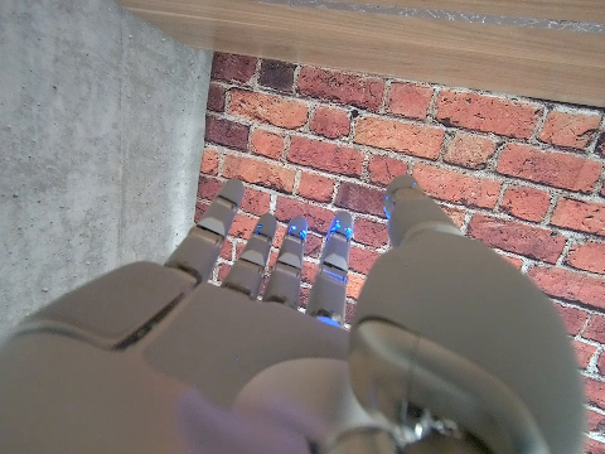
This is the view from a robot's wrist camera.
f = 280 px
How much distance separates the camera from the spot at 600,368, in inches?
Around 23.2 inches.
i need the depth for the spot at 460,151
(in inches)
22.7 inches, roughly.
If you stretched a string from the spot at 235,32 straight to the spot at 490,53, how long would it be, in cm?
41.8 centimeters
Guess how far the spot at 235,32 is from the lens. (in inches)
It's 20.5 inches away.
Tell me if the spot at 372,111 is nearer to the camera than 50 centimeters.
no
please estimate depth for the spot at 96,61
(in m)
Looks like 0.491 meters.
